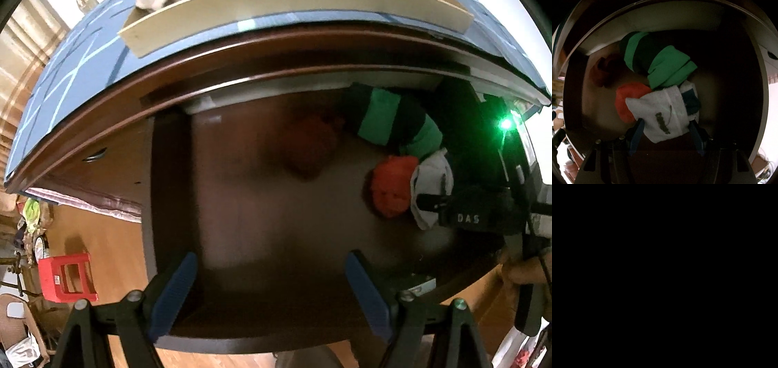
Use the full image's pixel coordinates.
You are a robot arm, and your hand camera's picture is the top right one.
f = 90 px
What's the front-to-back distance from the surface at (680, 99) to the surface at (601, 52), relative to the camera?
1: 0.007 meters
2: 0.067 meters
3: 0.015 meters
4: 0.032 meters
2
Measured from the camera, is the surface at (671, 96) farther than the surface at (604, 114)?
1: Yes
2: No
2
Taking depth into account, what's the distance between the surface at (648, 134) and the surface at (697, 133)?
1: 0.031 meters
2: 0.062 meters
2
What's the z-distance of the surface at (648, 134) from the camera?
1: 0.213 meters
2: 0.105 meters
2
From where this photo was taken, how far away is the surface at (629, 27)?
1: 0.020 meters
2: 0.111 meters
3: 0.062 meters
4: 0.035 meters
2
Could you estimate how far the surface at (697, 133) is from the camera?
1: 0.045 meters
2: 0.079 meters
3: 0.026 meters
2
